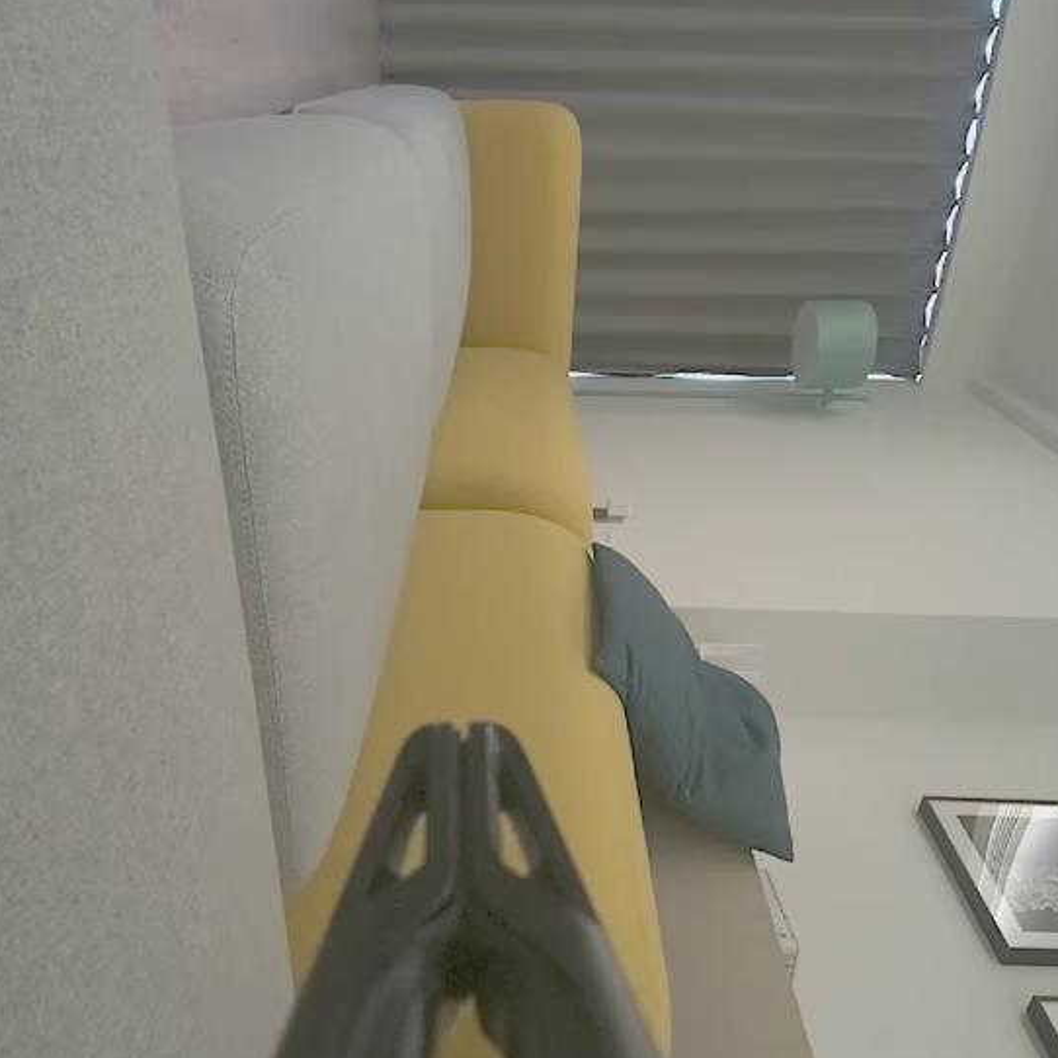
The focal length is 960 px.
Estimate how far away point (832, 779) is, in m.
2.029
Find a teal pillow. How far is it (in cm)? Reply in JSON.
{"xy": [690, 715], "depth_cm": 141.0}
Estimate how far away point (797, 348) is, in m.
3.346
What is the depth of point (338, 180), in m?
0.897
